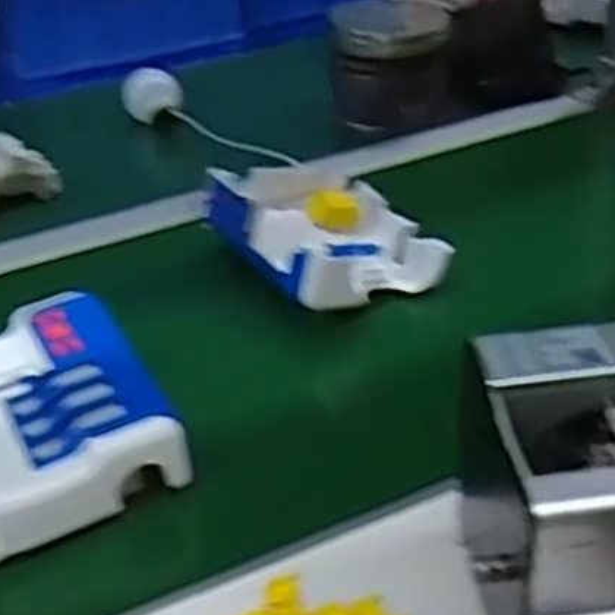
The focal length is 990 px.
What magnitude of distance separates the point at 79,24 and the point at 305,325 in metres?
1.397

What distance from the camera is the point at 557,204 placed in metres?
1.121

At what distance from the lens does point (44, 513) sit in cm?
58.7

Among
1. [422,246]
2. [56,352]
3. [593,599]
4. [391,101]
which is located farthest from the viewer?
[391,101]

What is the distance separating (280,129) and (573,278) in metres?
0.616

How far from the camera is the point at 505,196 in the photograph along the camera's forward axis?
1.105m

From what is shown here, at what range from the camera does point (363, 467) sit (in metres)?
0.849

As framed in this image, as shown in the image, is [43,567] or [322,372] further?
[322,372]

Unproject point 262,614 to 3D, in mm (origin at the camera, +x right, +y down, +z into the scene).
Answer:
(-24, 165, 550)

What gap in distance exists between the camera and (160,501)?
625 millimetres

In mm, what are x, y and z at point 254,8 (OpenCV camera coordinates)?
(-110, -618, 2016)

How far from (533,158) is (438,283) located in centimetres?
38.3

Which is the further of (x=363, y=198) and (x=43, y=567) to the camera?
(x=363, y=198)

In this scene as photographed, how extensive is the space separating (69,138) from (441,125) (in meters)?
0.408

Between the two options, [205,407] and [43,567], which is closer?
[43,567]

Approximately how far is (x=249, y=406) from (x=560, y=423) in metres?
0.400

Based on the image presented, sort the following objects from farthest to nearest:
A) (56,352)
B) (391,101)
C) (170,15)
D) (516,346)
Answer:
(170,15) → (391,101) → (56,352) → (516,346)

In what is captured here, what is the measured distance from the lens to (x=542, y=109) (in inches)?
42.71

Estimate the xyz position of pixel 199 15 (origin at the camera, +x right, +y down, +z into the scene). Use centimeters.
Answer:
(-22.5, -61.1, 204.3)

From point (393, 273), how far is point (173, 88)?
0.400 meters

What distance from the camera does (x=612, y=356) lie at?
486 mm

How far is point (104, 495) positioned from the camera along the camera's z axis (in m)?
0.599

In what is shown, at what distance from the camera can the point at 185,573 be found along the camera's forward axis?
63.3 centimetres
